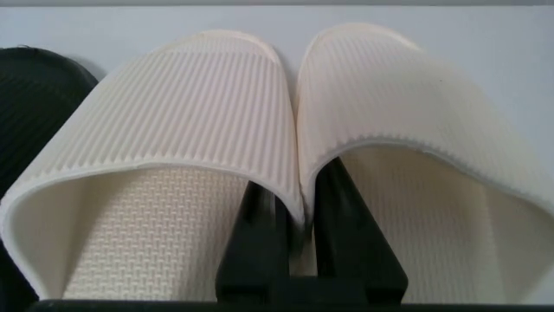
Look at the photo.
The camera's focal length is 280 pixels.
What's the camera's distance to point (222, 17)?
18.1 cm
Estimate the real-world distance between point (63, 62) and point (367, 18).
20.4 cm
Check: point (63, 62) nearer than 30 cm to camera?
yep
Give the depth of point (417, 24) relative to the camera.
19.4 cm
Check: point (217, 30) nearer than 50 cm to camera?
yep
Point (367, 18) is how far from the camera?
19.1 cm
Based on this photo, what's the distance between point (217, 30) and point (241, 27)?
1.6 cm
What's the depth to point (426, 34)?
20.0 cm
